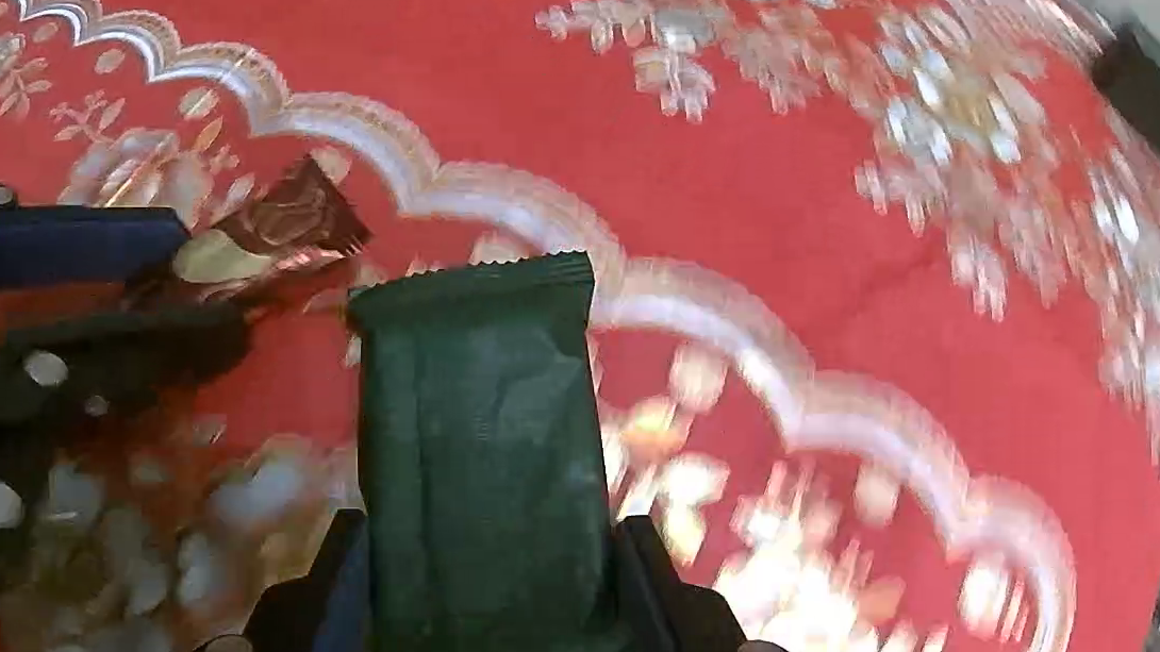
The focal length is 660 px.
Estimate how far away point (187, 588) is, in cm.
12.4
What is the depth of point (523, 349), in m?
0.13
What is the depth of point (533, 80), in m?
0.17
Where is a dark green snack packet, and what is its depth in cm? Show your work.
Location: (484, 469)
Edge pixels: (364, 509), (607, 483)
Apparent size = sqrt((607 - 364)^2 + (509 - 483)^2) = 244 px
Actual size ≈ 4.5 cm
Distance = focal length * actual size / apparent size = 660 * 4.5 / 244 = 12.2 cm
